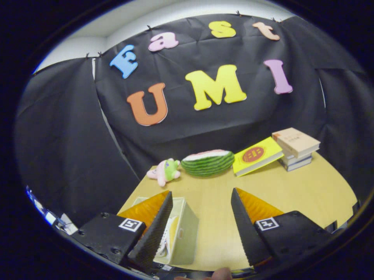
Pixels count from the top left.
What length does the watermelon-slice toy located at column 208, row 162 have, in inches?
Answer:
11.0
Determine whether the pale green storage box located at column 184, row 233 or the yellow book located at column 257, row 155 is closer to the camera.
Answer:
pale green storage box
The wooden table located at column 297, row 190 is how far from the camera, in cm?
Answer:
36.6
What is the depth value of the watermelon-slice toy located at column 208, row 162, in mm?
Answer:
614
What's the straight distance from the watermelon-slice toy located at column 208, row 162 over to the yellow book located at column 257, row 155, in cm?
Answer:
26.0
